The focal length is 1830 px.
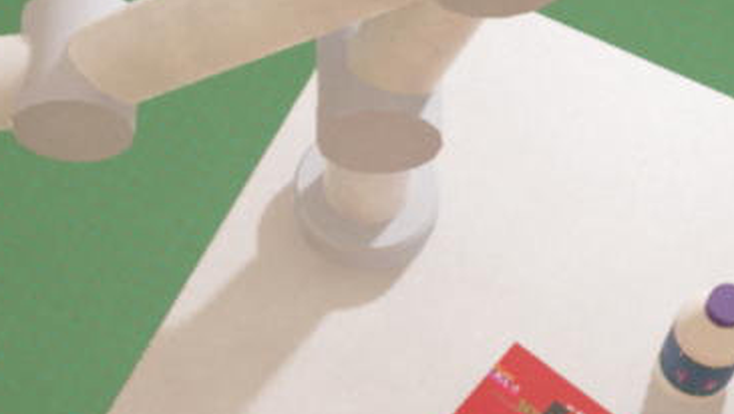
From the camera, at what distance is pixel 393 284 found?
1403 millimetres

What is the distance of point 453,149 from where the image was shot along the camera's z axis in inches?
57.57

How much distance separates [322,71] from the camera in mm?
1256

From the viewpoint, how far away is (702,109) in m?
1.493

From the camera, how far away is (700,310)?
129.3cm

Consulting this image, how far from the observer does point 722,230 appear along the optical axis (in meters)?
1.442

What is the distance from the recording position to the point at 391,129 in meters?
1.235

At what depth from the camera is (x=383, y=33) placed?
118.5cm

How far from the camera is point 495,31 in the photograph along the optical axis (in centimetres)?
151.8
